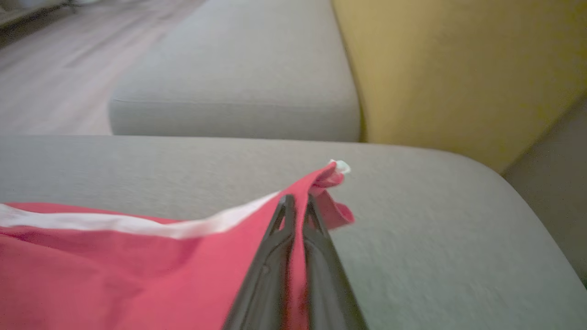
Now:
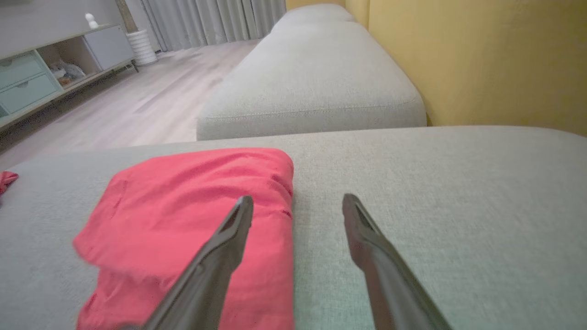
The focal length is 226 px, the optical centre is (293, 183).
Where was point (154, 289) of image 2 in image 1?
out of view
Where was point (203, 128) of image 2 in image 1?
[115, 112]
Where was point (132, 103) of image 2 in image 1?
[63, 54]
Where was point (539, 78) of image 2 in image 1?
[462, 101]
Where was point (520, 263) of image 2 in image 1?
out of view
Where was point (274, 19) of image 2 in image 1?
out of view
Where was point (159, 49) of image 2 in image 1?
out of view
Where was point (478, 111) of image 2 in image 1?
[402, 125]
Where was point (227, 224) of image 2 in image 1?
on the gripper
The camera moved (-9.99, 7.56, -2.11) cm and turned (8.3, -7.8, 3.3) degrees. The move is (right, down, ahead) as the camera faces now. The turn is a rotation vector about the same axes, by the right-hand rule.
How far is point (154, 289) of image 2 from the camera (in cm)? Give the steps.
Match in image 1: out of view, so can't triangulate
Depth by eye ≈ 14.3 cm
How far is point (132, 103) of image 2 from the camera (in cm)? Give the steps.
Match in image 1: (63, 54)
Lens distortion: too large to triangulate
Depth by eye ≈ 174.0 cm
